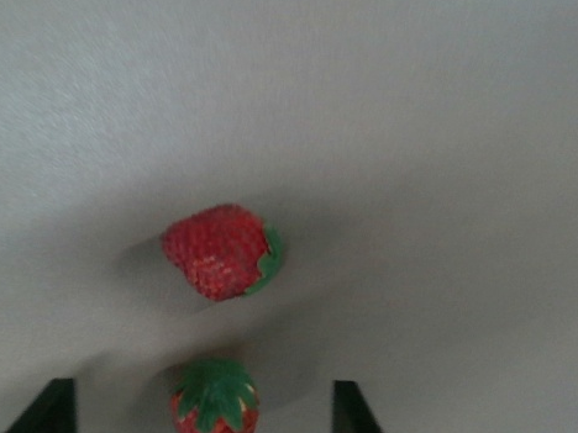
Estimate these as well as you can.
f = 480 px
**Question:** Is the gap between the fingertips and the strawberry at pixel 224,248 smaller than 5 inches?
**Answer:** Yes.

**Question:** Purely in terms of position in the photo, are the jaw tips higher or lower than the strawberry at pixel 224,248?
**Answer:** Lower.

